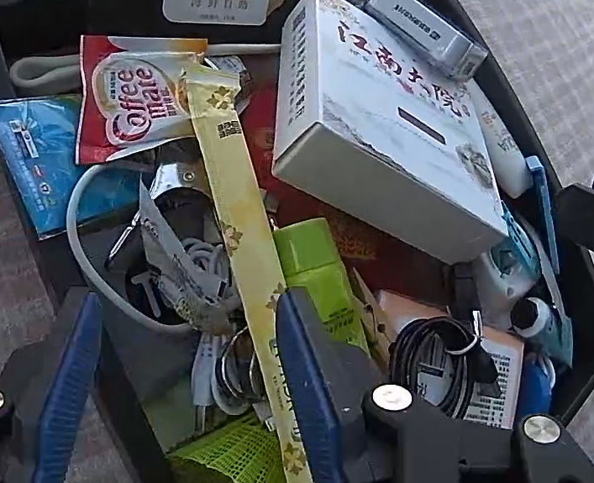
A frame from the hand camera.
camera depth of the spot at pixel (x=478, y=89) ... 32.7 centimetres
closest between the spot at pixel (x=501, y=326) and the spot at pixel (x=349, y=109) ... the spot at pixel (x=349, y=109)
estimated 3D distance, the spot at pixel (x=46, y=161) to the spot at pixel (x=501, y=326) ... 24.8 centimetres
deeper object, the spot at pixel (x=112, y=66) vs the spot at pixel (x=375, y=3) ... the spot at pixel (x=375, y=3)
